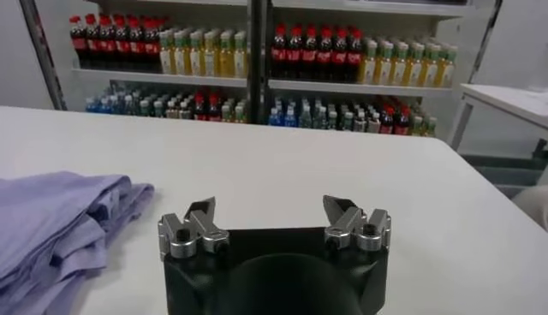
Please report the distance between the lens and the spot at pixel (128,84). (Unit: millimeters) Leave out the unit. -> 1681
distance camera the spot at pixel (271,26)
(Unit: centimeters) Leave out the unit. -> 126.6
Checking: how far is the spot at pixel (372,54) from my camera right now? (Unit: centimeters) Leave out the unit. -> 131.7
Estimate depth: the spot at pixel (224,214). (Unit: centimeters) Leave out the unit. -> 36.4
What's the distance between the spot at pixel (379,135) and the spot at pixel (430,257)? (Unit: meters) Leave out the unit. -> 0.351
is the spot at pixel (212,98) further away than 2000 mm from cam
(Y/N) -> N
